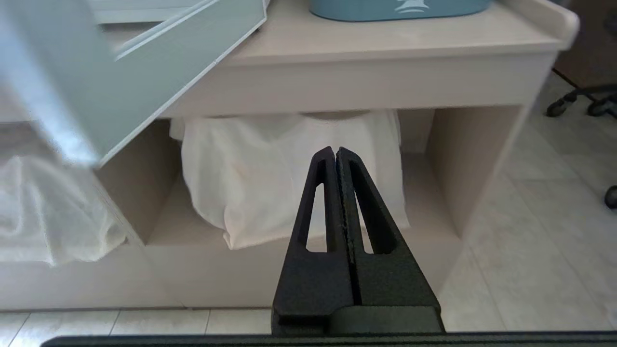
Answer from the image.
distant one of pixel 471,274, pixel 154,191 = Pixel 471,274
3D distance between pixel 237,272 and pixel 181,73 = 27.3 inches
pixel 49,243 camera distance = 31.8 inches
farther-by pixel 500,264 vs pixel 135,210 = 15.0 inches
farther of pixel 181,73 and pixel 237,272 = Pixel 237,272
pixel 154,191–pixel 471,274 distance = 43.5 inches
